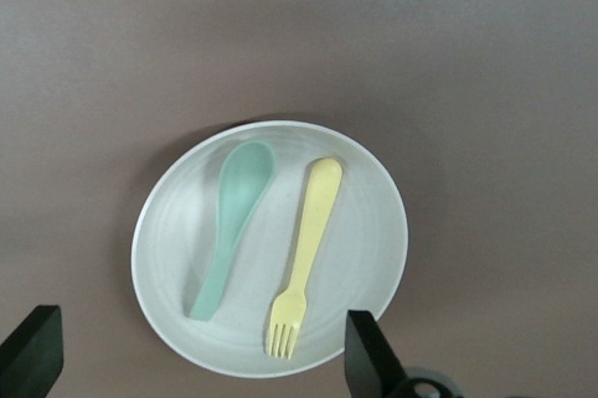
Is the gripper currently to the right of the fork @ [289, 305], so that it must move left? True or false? False.
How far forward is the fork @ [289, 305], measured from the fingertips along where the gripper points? 20.2 cm.
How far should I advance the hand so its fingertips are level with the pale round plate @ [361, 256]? 20.5 cm.
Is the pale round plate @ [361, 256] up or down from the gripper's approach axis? Down.
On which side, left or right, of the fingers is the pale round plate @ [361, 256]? Right.
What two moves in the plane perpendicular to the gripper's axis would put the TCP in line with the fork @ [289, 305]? Right 5.2 cm / down 7.2 cm.
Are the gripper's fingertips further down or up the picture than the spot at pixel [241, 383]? Up.
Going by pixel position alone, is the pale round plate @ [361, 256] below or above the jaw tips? Above.
